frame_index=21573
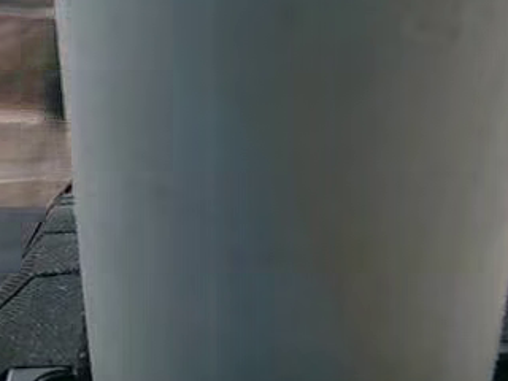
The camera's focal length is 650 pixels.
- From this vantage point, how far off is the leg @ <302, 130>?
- 4.5 centimetres
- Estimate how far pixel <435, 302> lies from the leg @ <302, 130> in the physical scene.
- 2.0 centimetres
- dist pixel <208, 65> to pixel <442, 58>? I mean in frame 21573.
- 1.6 centimetres
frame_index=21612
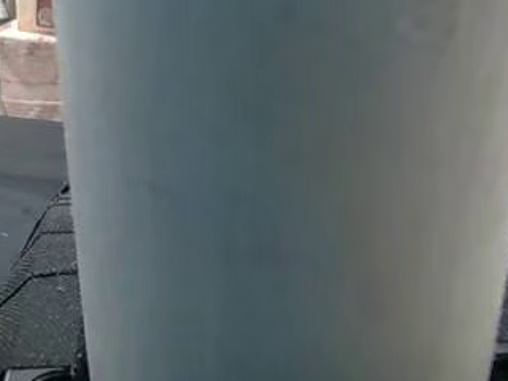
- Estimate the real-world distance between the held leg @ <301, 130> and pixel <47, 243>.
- 4.2 centimetres
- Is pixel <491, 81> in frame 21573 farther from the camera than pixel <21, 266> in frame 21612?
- no
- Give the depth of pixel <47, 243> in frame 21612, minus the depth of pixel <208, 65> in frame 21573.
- 3.0 centimetres
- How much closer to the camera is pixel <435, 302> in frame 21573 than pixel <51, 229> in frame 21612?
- 2.3 centimetres
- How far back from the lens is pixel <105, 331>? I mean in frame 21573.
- 5.5 centimetres
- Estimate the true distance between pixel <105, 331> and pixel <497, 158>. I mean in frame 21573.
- 3.5 centimetres
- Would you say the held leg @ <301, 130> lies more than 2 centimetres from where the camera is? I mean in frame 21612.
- yes
